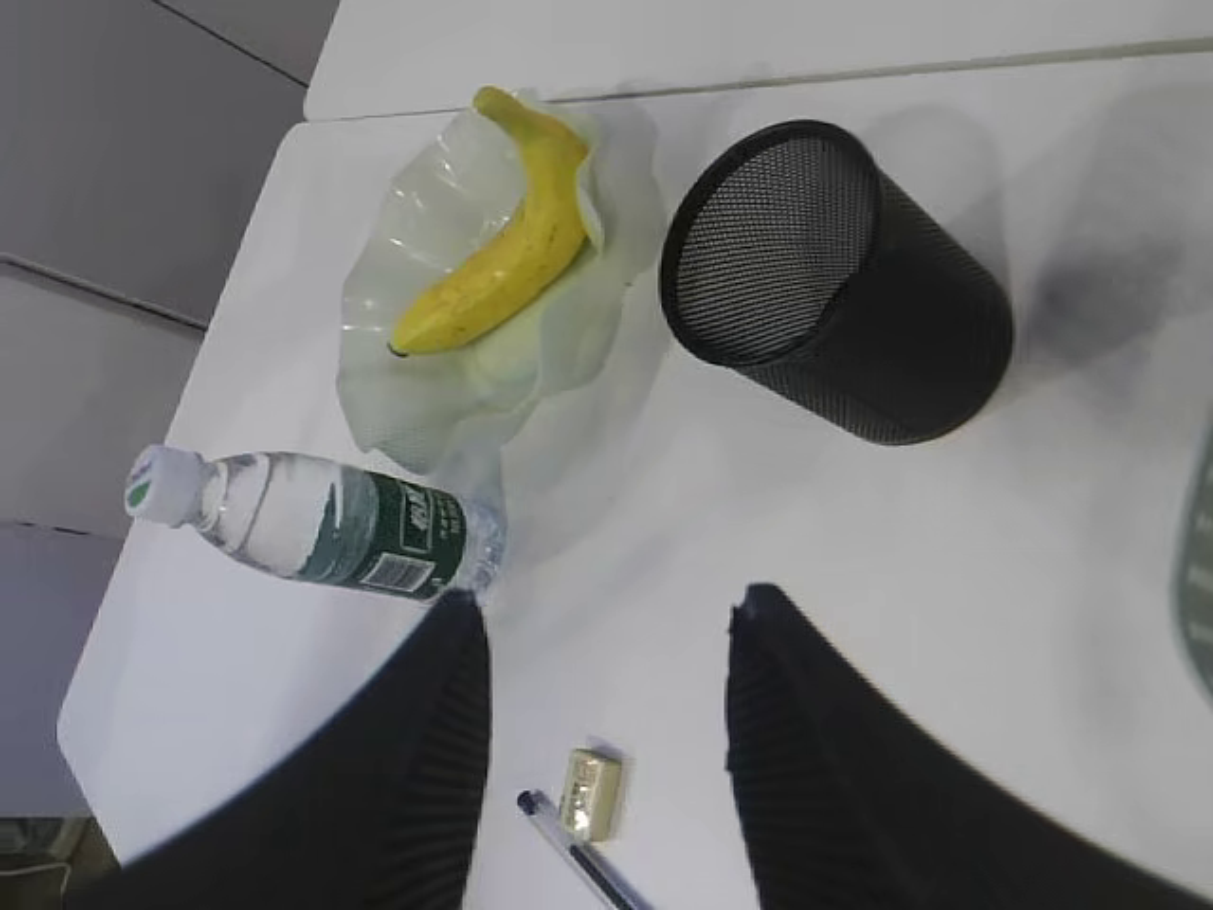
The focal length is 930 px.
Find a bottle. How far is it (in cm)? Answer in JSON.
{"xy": [296, 516], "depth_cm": 42.0}
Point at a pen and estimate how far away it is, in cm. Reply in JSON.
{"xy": [537, 806], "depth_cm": 42.6}
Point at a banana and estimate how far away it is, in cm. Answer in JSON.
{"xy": [506, 273], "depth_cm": 51.4}
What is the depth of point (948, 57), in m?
0.391
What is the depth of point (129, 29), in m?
1.277
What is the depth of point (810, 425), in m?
0.384
